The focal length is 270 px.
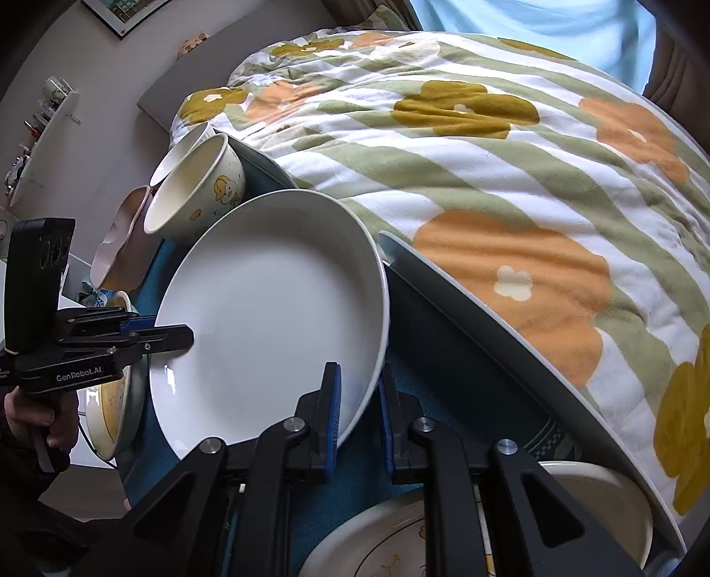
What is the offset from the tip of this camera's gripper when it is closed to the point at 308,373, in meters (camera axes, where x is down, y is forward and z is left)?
(0.000, 0.008, 0.025)

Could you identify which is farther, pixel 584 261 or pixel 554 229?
pixel 554 229

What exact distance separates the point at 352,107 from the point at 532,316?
583 millimetres

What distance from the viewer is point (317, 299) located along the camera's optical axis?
5.94 inches

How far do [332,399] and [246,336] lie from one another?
9.1 centimetres

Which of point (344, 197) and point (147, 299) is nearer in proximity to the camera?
point (147, 299)

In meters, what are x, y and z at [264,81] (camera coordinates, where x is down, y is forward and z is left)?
(-0.824, 0.723, 0.339)

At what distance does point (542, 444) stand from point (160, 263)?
0.377 m

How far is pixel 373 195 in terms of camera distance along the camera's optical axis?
1.295 feet

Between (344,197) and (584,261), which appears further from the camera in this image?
(344,197)

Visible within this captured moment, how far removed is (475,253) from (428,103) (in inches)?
15.12

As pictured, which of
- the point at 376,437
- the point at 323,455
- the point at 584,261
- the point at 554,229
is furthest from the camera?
the point at 554,229

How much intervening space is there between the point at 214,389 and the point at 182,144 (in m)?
0.350

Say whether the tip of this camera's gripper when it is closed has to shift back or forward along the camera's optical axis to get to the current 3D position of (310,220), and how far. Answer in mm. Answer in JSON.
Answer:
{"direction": "forward", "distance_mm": 28}

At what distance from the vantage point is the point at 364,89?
0.543 m

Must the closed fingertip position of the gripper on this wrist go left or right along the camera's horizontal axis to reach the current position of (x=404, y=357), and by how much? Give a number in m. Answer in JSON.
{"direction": "right", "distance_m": 0.022}

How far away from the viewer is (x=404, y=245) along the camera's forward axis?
106mm

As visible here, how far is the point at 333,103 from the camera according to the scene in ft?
1.830

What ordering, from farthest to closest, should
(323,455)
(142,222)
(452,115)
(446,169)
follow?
(452,115)
(446,169)
(142,222)
(323,455)

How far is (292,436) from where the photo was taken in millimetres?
73

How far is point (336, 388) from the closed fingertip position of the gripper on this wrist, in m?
0.029

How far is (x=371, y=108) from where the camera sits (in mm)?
498

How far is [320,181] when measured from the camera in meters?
0.447

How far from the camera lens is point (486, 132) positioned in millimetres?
362

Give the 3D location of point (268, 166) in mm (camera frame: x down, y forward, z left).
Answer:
(-113, 196, 72)

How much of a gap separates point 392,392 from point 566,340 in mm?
258

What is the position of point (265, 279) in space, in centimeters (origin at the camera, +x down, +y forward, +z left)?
(-1.5, 17.0, 5.8)
